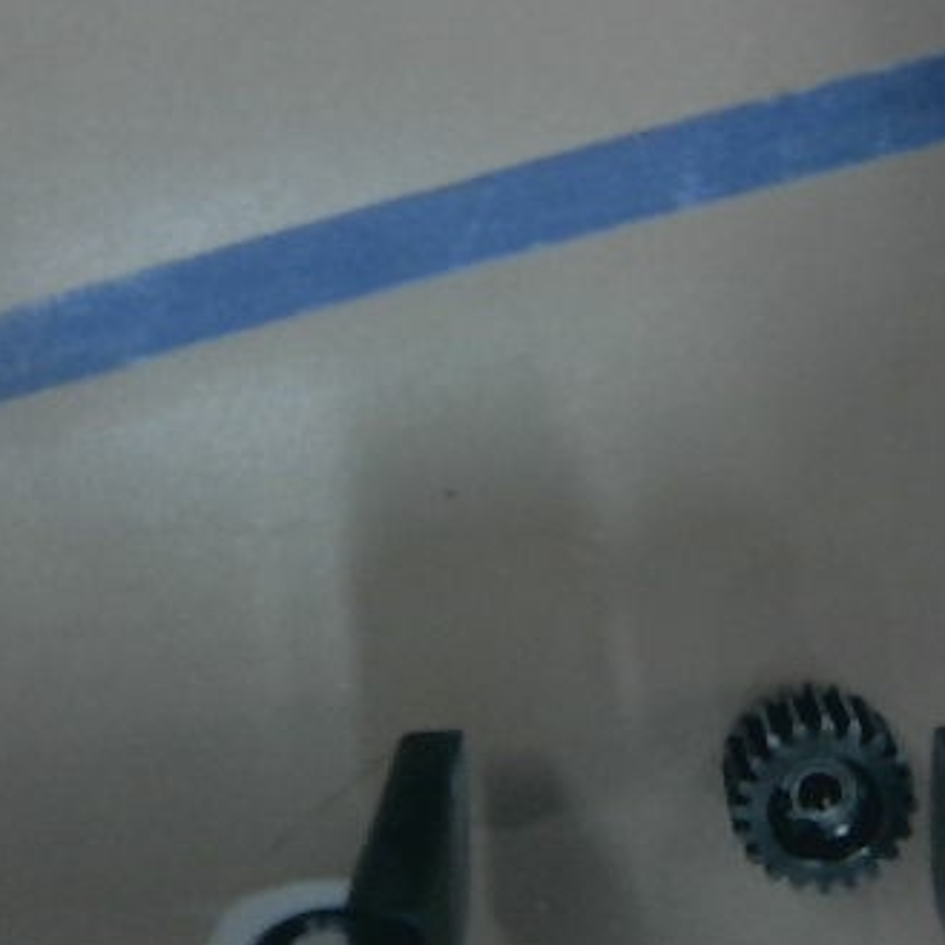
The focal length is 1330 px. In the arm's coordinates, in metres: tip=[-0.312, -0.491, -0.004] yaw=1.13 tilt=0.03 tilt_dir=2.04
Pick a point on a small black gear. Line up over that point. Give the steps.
Small black gear: pixel (820, 776)
Spot straight below the gripper: (694, 788)
Gap right in the picture ≈ 0.015 m
Gap up in the picture ≈ 0.004 m
Picture right, in the arm's axes = (cos(yaw), sin(yaw)) = (cos(1.13), sin(1.13)) = (0.427, 0.904)
Picture up, in the arm's axes = (-sin(yaw), cos(yaw)) = (-0.904, 0.427)
Move = gap right × picture right + gap up × picture up = 0.015 × (0.427, 0.904) + 0.004 × (-0.904, 0.427) = (0.003, 0.015) m
Goal = tip + move = (-0.312, -0.491) + (0.003, 0.015) = (-0.309, -0.476) m
Length of the move = √(0.003² + 0.015²) = 0.015 m
Lined up before the move (within 0.02 m)? 0.015 < 0.02, so yes
